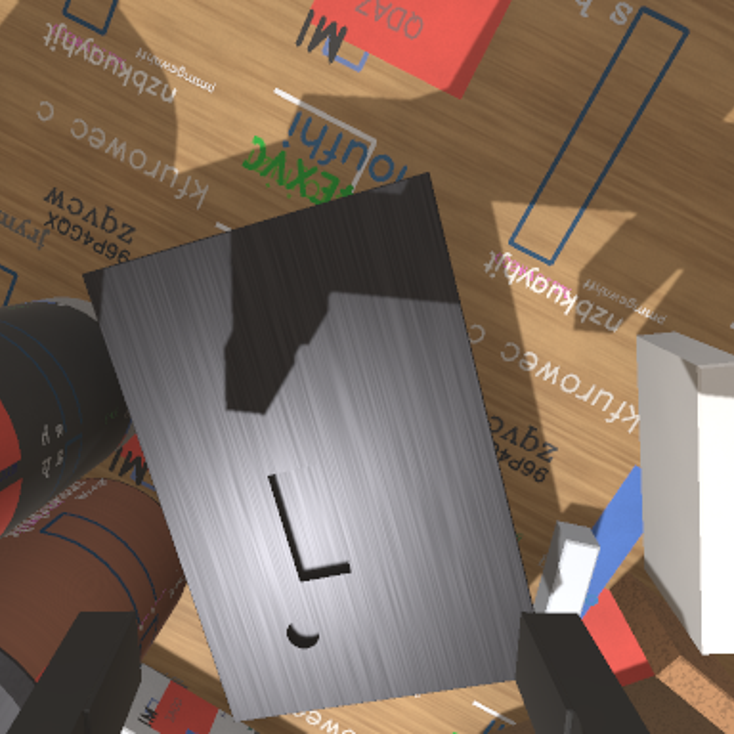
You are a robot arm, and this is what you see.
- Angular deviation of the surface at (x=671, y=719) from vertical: 0 degrees
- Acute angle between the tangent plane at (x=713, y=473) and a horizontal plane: 0 degrees
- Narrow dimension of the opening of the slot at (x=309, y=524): 1.8 cm
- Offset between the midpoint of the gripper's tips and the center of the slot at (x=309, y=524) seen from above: 1.6 cm
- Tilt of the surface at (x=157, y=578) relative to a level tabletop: 90 degrees
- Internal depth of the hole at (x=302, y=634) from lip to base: 0.5 cm
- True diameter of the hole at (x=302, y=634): 1.1 cm
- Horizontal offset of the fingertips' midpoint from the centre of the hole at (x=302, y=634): 4.9 cm
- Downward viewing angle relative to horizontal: 77 degrees
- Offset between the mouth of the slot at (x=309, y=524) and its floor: 0.5 cm
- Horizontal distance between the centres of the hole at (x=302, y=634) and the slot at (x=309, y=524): 4.1 cm
